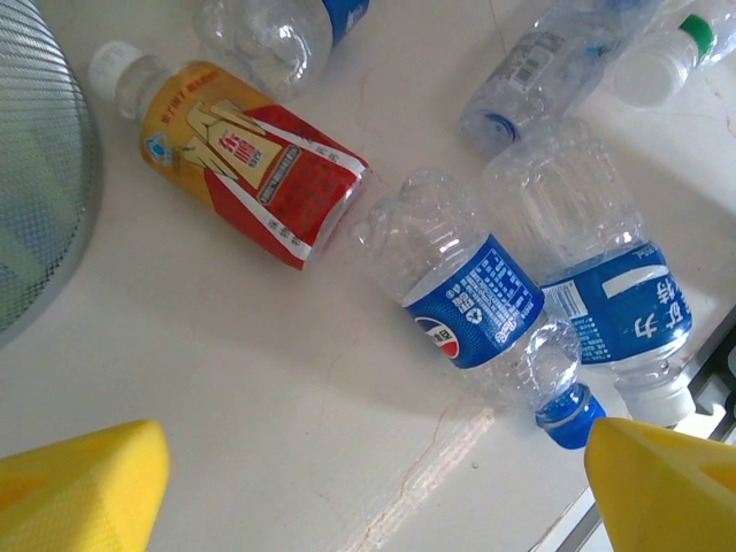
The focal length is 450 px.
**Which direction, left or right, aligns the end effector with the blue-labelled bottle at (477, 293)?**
right

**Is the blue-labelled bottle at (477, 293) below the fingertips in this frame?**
no

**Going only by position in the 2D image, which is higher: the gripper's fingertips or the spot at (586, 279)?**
the spot at (586, 279)

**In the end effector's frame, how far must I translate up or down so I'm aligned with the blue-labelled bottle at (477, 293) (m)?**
down by 0.021 metres

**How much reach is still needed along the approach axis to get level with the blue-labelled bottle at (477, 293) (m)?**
approximately 0.107 metres

